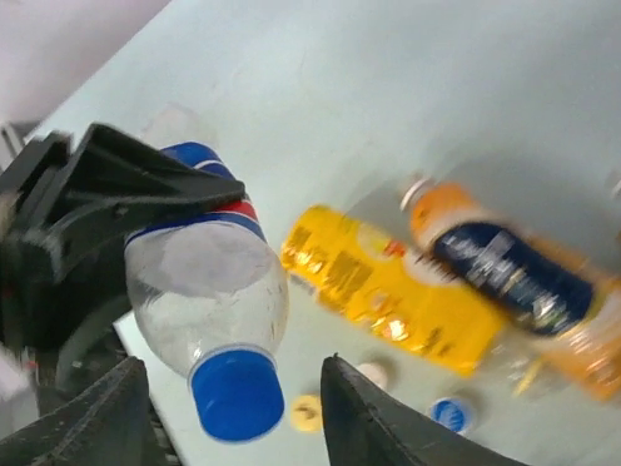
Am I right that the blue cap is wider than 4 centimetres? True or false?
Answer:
False.
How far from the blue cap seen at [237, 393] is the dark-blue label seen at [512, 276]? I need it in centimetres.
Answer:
25.8
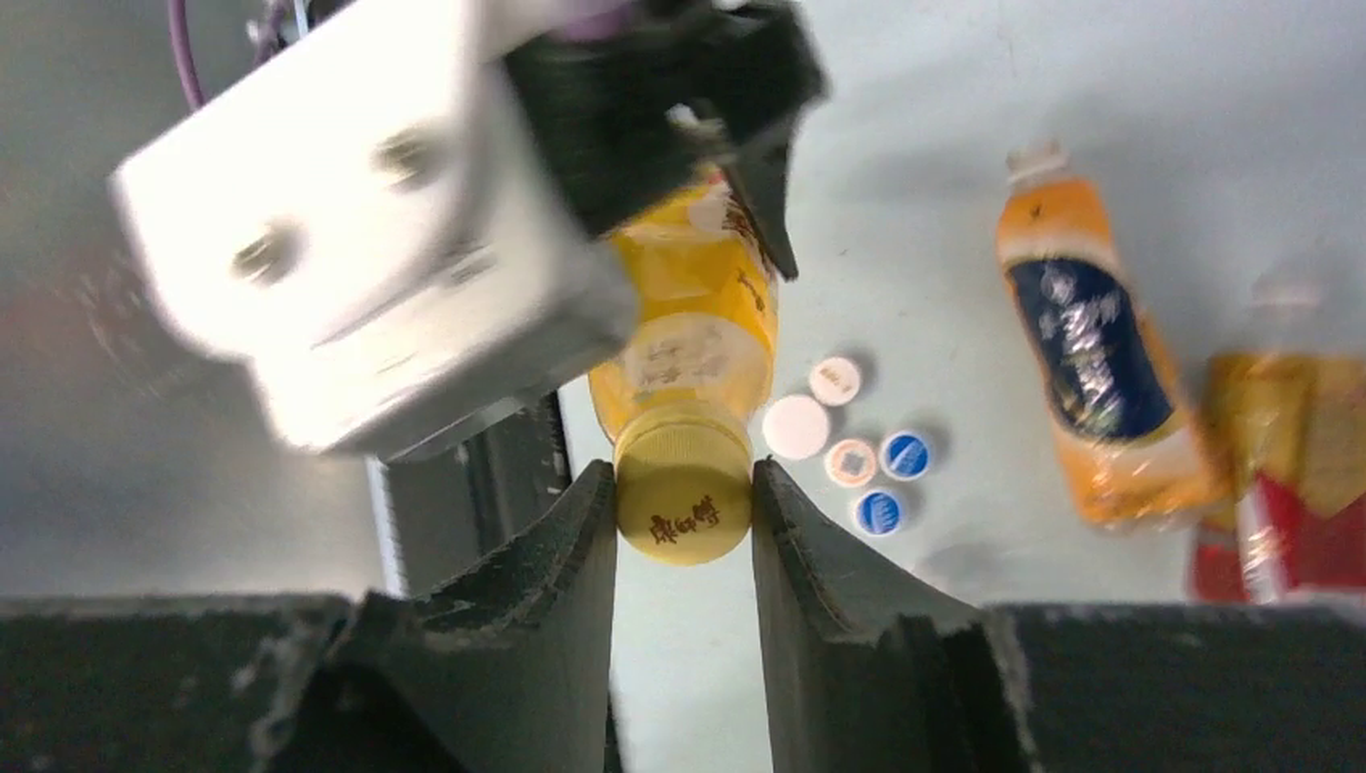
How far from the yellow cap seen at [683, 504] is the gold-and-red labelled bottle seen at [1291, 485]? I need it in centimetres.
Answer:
35.4
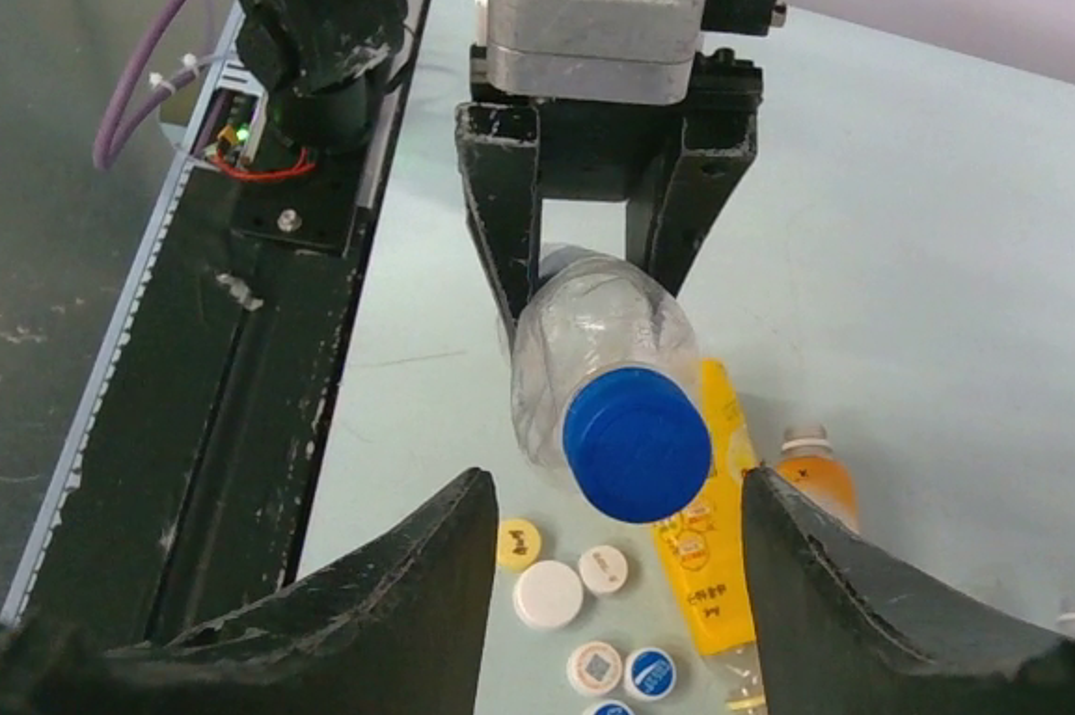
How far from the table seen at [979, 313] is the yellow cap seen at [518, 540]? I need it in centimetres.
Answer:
42.0
